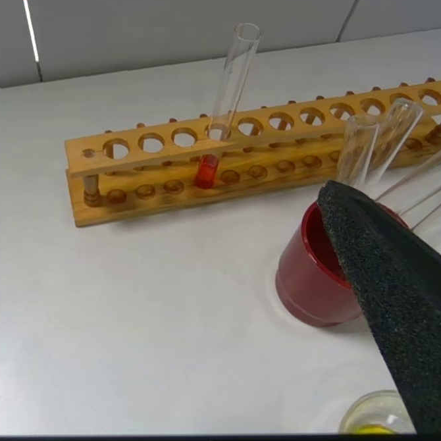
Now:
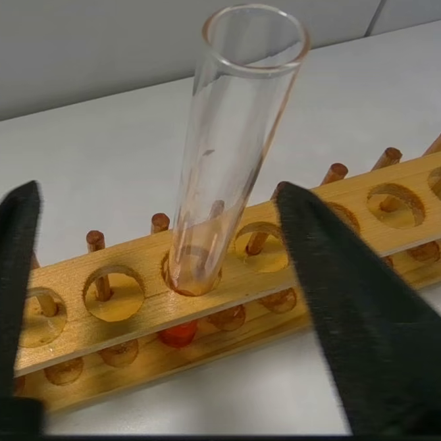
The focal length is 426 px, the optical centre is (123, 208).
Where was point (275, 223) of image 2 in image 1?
[259, 120]
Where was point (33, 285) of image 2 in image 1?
[150, 132]
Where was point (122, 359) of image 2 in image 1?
[175, 191]
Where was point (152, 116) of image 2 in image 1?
[195, 79]
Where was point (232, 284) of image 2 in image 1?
[235, 139]
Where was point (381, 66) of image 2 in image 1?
[342, 61]
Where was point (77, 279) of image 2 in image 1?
[169, 131]
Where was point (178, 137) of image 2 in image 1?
[210, 92]
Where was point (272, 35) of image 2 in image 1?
[252, 34]
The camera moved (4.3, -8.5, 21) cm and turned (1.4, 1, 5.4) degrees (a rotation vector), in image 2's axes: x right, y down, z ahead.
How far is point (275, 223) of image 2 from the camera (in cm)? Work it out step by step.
Same point in image 1: (259, 120)
Lens distortion: small
With the camera's turn undone = (259, 120) rotated by (-1.4, -1, -5.4) degrees = (242, 119)
Disparity in y = 119 - 223 = -104 px
Pixels from centre = 119 - 208 = -89 px
Depth = (focal length × move down - pixels from centre × move ahead) / disparity = (426 × (-8.5) - (-89) × 21) / (-104) = (-3621 - (-1869)) / (-104) = -1752 / (-104) = 16.8 cm
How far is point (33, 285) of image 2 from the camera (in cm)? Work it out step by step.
Same point in image 1: (150, 132)
Lens distortion: small
With the camera's turn undone = (150, 132) rotated by (-1.4, -1, -5.4) degrees = (136, 141)
Disparity in y = 141 - 285 = -144 px
Pixels from centre = 141 - 208 = -67 px
Depth = (focal length × move down - pixels from centre × move ahead) / disparity = (426 × (-8.5) - (-67) × 21) / (-144) = (-3621 - (-1407)) / (-144) = -2214 / (-144) = 15.4 cm
